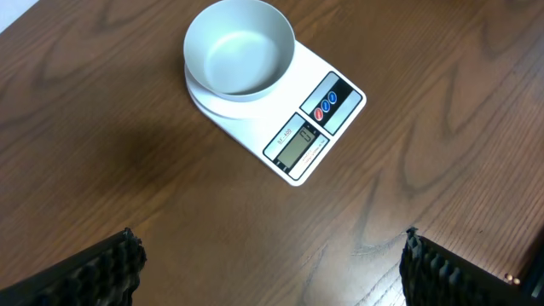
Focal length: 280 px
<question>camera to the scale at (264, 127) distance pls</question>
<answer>34.0 cm</answer>
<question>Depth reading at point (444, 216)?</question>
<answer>33.9 cm</answer>
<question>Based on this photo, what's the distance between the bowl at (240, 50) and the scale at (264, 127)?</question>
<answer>10.3 cm</answer>
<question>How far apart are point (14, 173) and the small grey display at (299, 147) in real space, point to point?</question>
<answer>36.3 cm</answer>
